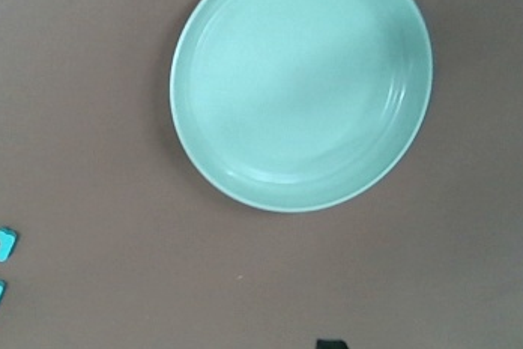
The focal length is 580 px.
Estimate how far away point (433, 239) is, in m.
0.506
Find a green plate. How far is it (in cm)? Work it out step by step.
Position in the image: (302, 62)
Edges: (172, 78), (430, 78)
Apparent size = 430 - 172 = 258 px
Physical size ~ 19.6 cm
Depth = focal length * physical size / apparent size = 580 * 19.6 / 258 = 44.1 cm
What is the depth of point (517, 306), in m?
0.534
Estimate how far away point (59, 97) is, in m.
0.441
